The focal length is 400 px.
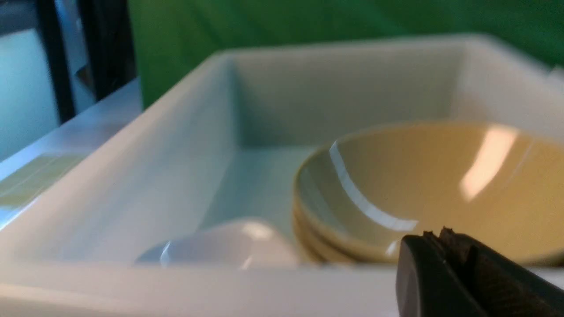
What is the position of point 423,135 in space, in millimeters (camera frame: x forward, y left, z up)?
(397, -139, 28)

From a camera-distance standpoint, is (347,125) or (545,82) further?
(347,125)

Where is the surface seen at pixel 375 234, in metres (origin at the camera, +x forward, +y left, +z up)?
(0.362, -0.084, -0.065)

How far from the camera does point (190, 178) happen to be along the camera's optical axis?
470 millimetres

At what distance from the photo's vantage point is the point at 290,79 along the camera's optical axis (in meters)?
0.630

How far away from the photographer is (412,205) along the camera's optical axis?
0.380 m

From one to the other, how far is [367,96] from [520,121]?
248 millimetres

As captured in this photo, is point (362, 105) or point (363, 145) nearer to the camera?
point (363, 145)

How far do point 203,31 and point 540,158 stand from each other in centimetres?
54.1

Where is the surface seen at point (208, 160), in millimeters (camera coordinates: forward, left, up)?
(533, 101, 3)

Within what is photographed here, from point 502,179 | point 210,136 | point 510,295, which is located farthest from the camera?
point 210,136

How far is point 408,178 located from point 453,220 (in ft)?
0.192

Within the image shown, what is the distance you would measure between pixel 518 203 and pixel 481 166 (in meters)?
0.054

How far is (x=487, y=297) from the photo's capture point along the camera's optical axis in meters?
0.087

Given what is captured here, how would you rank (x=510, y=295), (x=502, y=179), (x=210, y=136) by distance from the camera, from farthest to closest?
(x=210, y=136), (x=502, y=179), (x=510, y=295)

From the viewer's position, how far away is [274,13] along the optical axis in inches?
25.41

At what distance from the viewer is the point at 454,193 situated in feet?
1.212

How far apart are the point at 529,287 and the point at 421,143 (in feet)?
1.065

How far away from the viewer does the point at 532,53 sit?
0.612 metres

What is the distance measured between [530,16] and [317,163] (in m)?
0.454

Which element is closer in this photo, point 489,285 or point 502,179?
point 489,285

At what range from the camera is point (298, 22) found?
64.5 cm

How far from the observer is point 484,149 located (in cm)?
36.7
